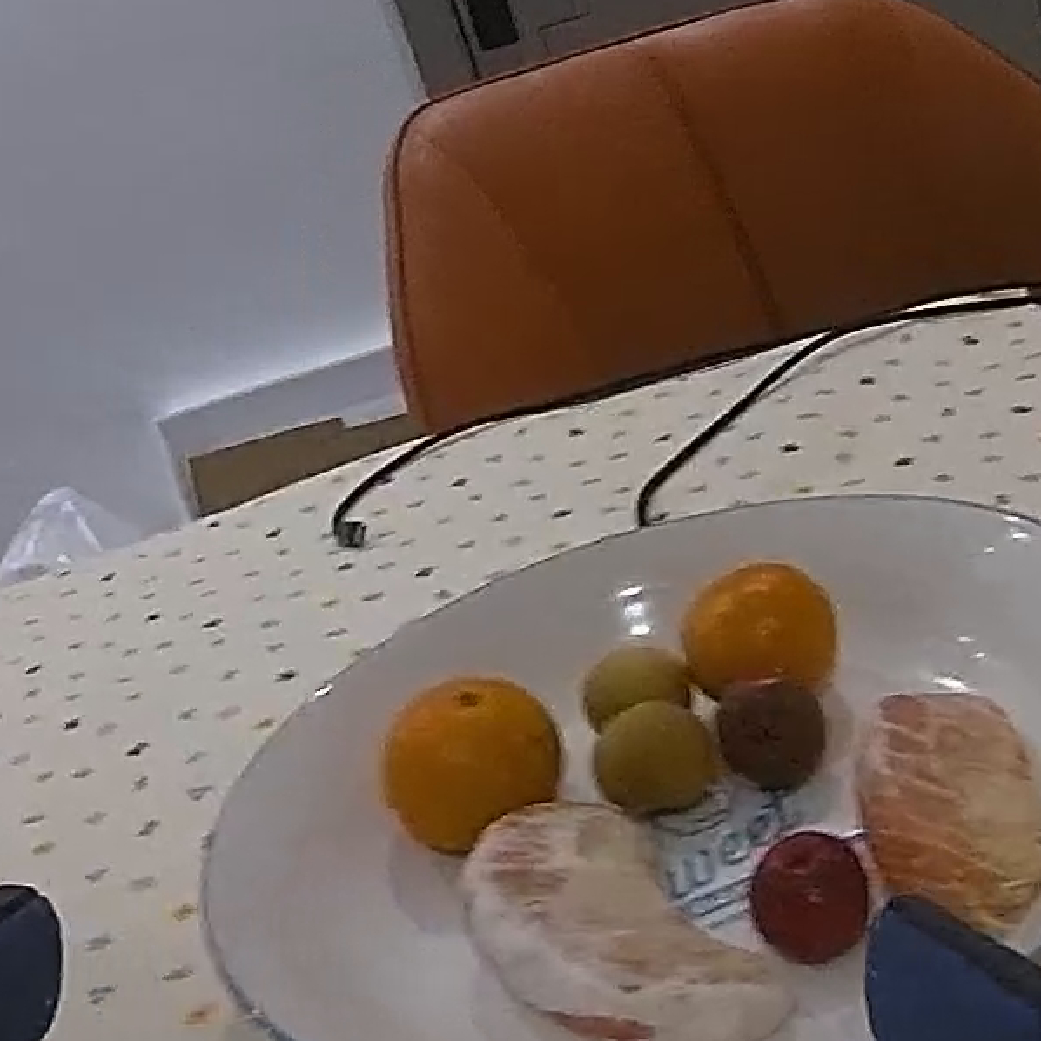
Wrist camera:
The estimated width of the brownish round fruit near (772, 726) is 2.4 cm.
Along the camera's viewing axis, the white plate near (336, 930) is 26.7 cm out.
